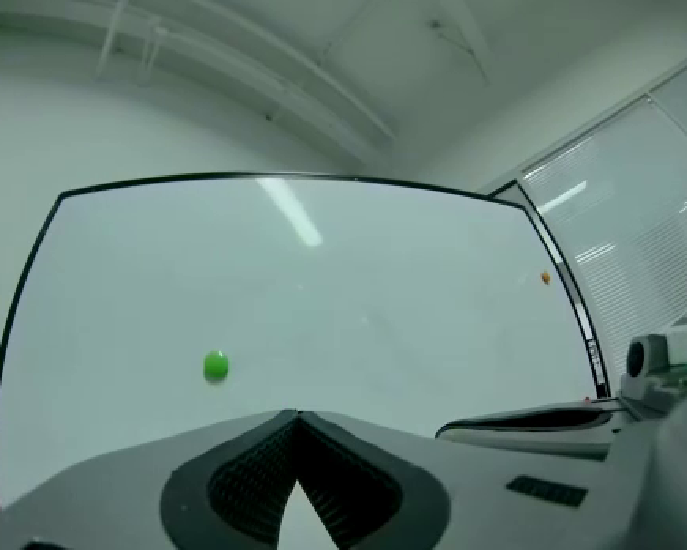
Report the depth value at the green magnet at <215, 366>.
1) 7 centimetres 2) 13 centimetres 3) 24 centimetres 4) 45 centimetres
3
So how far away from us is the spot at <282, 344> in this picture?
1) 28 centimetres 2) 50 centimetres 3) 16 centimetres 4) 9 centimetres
1
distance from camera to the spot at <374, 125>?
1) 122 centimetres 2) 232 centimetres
2
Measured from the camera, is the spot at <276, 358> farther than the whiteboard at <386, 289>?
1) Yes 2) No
2
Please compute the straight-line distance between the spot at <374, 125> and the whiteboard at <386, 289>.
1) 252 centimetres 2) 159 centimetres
1
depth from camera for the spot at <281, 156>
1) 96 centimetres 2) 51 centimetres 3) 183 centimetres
3
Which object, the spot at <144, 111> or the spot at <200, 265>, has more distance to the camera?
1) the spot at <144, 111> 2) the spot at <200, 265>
1
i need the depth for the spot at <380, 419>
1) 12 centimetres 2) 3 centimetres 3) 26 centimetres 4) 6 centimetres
3
